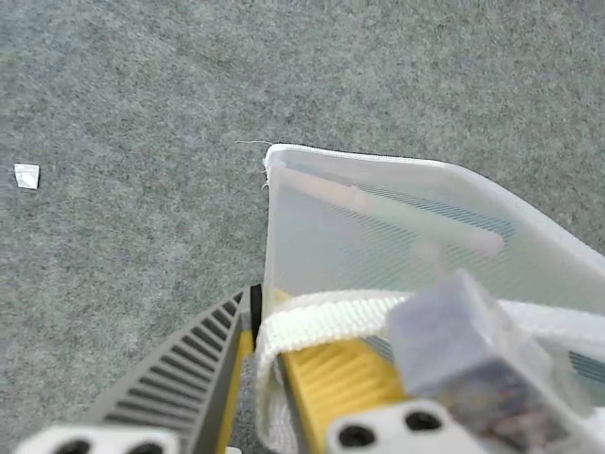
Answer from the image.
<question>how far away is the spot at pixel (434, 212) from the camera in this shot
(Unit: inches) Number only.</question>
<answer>8</answer>
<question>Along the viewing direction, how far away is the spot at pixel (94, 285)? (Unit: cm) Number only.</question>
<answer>26</answer>
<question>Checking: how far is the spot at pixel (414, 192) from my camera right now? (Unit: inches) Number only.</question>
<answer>8</answer>
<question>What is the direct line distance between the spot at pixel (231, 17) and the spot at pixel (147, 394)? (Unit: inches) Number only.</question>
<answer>11</answer>
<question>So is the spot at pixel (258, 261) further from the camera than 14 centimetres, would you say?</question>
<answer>yes</answer>
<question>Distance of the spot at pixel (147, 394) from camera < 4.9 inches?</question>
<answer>yes</answer>
